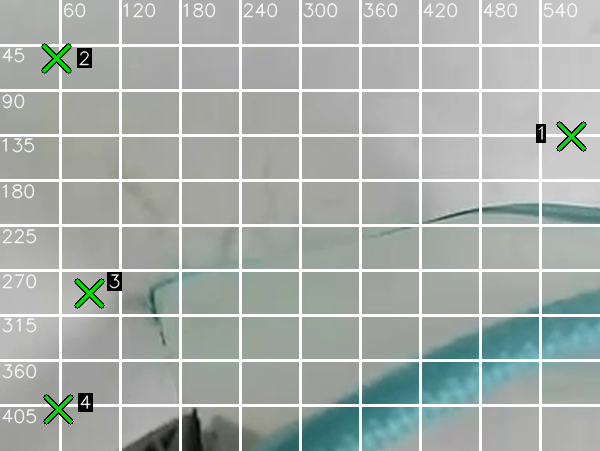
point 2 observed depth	12.3 inches
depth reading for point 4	11.3 inches
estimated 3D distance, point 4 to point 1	8.5 inches
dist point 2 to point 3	3.6 inches
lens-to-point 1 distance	12.8 inches
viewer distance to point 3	11.6 inches
